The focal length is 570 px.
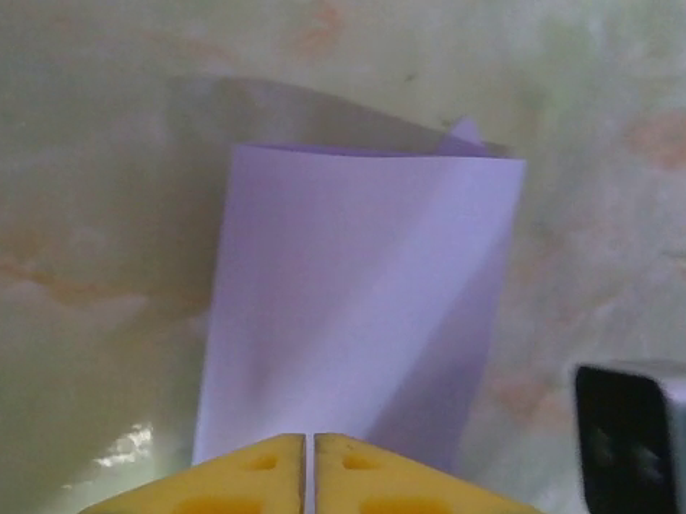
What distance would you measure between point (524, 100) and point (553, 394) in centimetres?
11.6

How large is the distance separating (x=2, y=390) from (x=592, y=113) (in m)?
0.179

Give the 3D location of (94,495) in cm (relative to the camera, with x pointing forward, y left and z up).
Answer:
(9.3, 4.2, -4.0)

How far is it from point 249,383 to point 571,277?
5.31 inches

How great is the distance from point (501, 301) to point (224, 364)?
0.096 meters

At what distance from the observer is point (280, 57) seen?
0.321 ft

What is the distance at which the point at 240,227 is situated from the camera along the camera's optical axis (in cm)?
10.1

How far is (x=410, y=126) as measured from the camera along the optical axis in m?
0.126

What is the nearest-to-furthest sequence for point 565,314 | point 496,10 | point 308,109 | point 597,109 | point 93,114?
1. point 93,114
2. point 308,109
3. point 496,10
4. point 597,109
5. point 565,314

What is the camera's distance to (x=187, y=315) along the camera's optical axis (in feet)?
0.318

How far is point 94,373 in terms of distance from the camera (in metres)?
0.087

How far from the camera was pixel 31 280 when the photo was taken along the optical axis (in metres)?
0.077

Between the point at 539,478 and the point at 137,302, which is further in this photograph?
the point at 539,478

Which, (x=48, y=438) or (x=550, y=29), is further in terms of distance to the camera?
(x=550, y=29)

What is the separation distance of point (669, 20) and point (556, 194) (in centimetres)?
8.8

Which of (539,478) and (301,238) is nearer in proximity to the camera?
(301,238)

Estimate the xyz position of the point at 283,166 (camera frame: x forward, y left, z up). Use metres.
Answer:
(0.104, 0.011, 0.017)

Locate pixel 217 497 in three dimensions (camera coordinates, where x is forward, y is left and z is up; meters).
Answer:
(0.070, 0.016, -0.030)

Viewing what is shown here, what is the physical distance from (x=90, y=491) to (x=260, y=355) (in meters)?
0.038

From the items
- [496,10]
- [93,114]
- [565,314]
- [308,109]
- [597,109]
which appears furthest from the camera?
[565,314]

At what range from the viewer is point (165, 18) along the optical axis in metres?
0.082

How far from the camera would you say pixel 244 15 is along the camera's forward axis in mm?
91

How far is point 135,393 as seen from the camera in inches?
3.67
